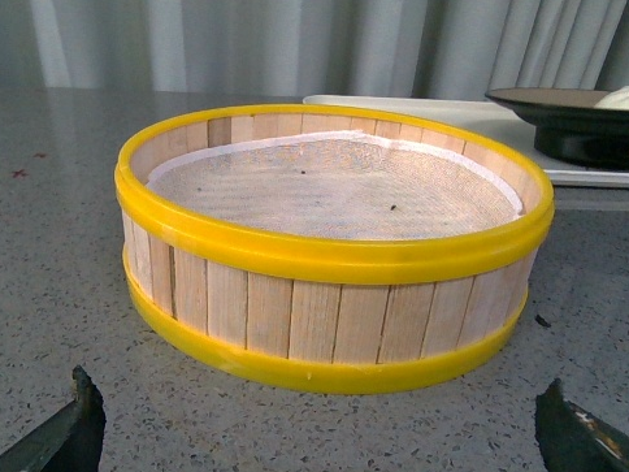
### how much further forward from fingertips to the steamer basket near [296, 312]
Approx. 0.088 meters.

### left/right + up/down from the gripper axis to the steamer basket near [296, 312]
Right 0.002 meters, then down 0.031 meters.

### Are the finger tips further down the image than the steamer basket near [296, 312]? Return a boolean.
True.

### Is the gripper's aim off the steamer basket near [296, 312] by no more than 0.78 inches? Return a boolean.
False

